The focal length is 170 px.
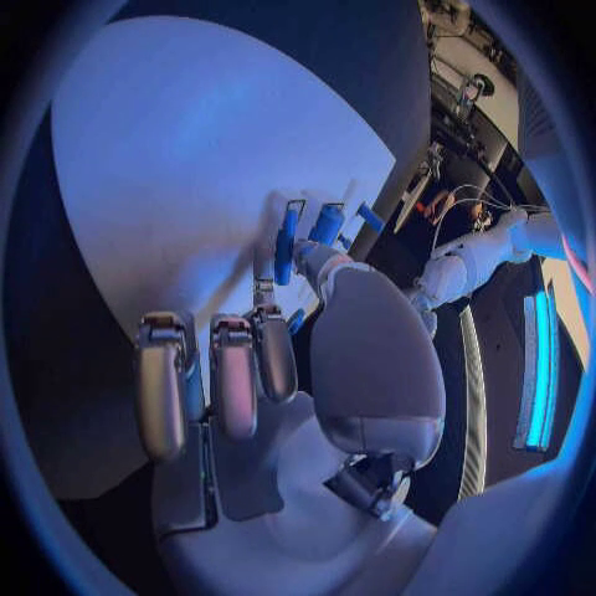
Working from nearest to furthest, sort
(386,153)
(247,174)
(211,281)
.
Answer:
(247,174) → (211,281) → (386,153)

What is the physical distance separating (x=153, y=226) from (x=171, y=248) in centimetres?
1.6

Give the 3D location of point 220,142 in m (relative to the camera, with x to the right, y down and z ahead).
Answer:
(-0.035, -0.059, 0.062)

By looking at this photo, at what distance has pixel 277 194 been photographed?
0.11 m

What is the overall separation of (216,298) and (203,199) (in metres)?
0.07

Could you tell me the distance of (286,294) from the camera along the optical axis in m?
0.24

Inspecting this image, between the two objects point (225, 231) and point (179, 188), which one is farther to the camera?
point (225, 231)

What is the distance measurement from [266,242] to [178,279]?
73 millimetres

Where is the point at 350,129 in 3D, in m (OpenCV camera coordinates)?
(0.051, -0.119, 0.115)

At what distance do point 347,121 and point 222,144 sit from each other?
0.349 feet

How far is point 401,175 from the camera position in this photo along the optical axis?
34.4 cm

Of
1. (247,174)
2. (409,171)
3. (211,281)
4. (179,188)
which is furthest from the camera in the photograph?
(409,171)

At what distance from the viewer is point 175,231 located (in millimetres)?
72

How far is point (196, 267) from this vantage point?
0.319 ft

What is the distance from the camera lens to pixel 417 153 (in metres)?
0.34

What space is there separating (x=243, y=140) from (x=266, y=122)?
0.050ft

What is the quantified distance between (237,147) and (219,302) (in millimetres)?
100

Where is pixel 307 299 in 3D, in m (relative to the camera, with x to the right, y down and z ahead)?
(0.029, 0.004, 0.357)

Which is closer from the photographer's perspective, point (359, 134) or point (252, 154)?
point (252, 154)

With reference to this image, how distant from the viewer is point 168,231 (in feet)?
0.23

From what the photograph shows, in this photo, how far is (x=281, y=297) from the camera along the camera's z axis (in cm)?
23.1

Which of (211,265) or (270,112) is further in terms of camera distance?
(211,265)

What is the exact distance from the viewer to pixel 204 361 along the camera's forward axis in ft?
0.56
